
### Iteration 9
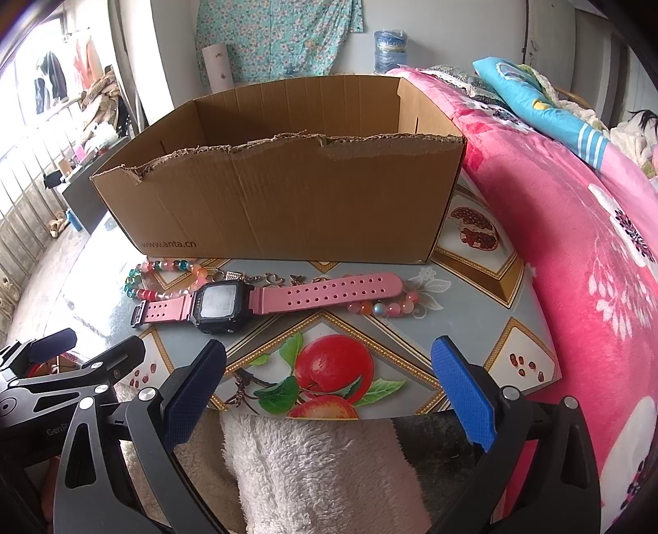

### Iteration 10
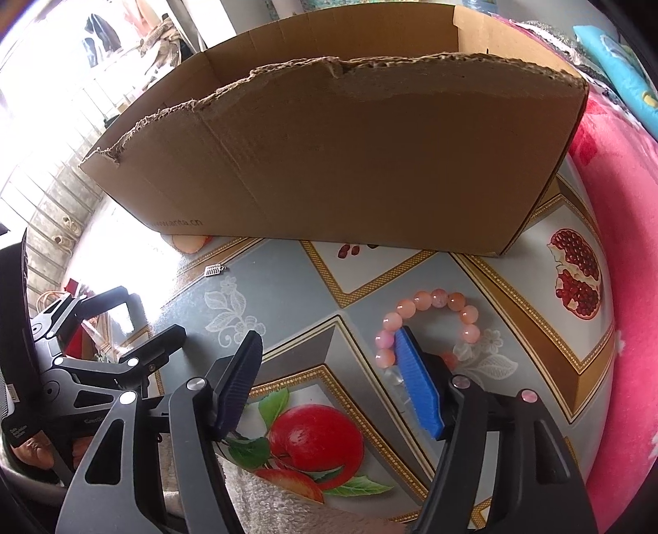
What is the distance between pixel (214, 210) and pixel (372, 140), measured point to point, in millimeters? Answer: 109
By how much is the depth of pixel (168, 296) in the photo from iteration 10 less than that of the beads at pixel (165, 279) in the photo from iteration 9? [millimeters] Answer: 36
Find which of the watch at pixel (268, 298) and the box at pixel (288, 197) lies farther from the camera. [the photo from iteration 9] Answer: watch
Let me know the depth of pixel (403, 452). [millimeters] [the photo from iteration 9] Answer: 125
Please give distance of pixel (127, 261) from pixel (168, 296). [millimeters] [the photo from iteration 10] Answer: 99
